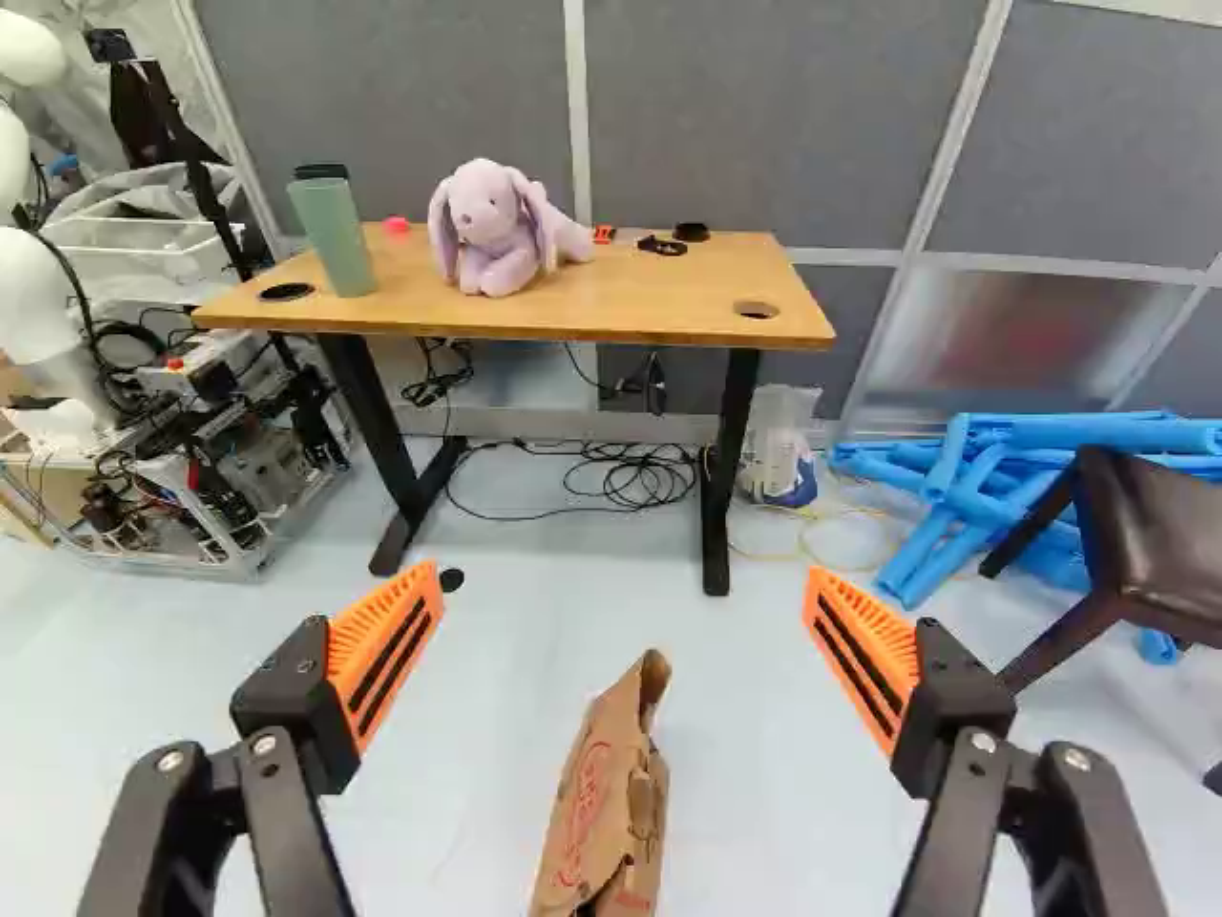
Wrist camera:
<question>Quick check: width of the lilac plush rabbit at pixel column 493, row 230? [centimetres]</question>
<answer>21.3</answer>
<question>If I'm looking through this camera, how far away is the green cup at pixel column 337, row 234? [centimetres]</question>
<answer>72.7</answer>
